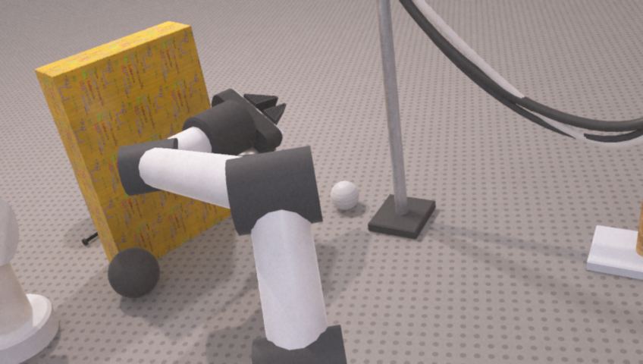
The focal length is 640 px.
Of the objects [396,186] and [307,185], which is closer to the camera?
[307,185]

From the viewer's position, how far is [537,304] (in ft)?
2.411

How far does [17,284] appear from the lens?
0.771 metres

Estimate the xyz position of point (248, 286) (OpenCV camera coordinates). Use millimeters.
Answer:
(-96, 137, 839)

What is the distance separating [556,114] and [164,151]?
438 millimetres

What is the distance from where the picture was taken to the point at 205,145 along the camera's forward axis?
75.9 centimetres

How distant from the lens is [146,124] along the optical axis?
847 millimetres

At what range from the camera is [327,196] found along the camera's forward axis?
3.290ft

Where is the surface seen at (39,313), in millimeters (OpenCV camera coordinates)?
(-352, 164, 794)

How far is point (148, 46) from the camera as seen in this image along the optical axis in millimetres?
817

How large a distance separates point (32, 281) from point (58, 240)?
10.2 centimetres

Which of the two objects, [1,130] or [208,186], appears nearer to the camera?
[208,186]

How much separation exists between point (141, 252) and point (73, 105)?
0.204 meters

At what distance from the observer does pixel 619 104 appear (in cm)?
113.3

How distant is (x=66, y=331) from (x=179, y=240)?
0.200 metres

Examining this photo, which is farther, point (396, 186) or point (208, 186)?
point (396, 186)

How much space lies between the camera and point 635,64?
1.271 m
